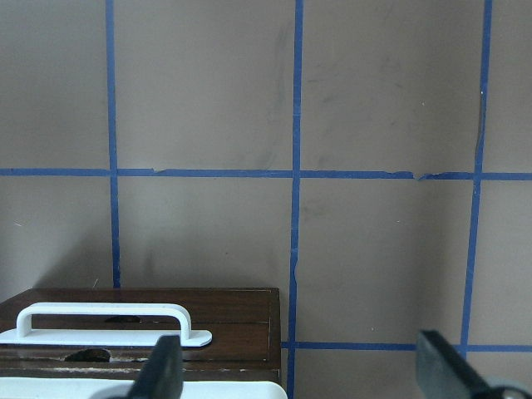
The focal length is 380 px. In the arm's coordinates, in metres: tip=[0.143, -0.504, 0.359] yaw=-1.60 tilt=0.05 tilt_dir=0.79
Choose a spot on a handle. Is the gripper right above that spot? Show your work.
Handle: pixel (22, 334)
Going straight down, the gripper lands at: (286, 225)
Offset right in the picture ≈ -0.260 m
Offset up in the picture ≈ -0.084 m
Picture right, in the arm's axes = (cos(yaw), sin(yaw)) = (cos(-1.60), sin(-1.60)) = (-0.029, -1.000)
Picture up, in the arm's axes = (-sin(yaw), cos(yaw)) = (1.000, -0.029)
Move = offset right × picture right + offset up × picture up = -0.260 × (-0.029, -1.000) + (-0.084) × (1.000, -0.029) = (-0.076, 0.262) m
Goal = tip + move = (0.143, -0.504) + (-0.076, 0.262) = (0.067, -0.242) m
Distance to move = √((-0.076)² + 0.262²) = 0.273 m
Lined up (within 0.02 m)? 0.273 ≥ 0.02, so no
